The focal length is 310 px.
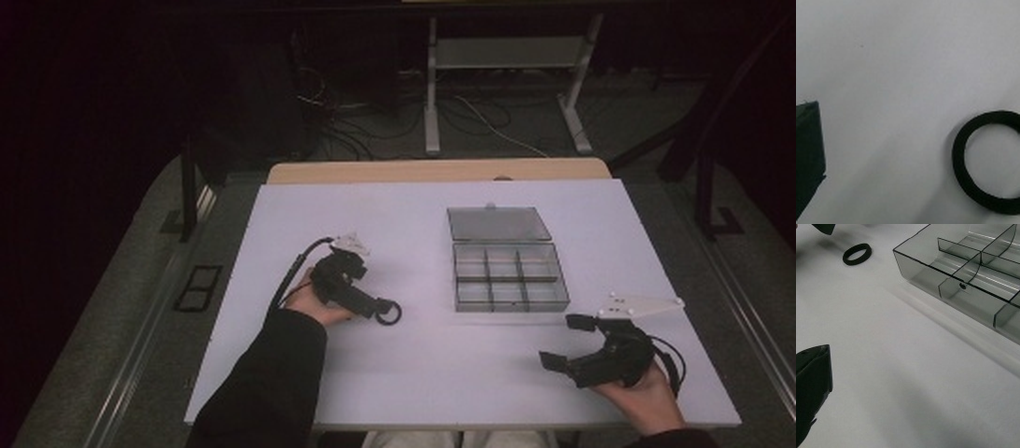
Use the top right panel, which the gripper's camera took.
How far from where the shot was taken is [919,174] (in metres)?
0.139

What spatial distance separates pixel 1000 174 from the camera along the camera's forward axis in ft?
0.463

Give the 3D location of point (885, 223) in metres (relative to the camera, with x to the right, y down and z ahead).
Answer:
(-0.009, 0.046, 0.131)

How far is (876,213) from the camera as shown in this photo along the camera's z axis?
132 mm

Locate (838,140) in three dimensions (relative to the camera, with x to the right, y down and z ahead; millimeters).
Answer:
(-30, 12, 141)

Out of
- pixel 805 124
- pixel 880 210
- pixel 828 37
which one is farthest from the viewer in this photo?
pixel 828 37

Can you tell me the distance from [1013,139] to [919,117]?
4.7cm

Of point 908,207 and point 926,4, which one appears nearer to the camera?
point 908,207

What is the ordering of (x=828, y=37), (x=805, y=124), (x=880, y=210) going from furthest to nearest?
(x=828, y=37) → (x=880, y=210) → (x=805, y=124)

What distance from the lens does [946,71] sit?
0.156m

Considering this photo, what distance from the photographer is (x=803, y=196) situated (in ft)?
0.277

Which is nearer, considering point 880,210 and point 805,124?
point 805,124

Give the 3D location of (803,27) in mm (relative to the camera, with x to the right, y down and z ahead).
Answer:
(-51, -42, 157)

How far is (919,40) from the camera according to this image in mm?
160

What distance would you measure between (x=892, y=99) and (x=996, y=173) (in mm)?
60

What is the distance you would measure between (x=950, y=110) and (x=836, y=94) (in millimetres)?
54

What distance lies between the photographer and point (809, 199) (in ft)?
0.286

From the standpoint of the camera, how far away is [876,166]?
138 millimetres

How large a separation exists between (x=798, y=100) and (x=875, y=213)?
0.060 metres

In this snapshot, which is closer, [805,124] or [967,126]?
[805,124]

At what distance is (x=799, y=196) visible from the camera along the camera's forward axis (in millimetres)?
82

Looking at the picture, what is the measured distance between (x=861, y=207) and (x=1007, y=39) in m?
0.114
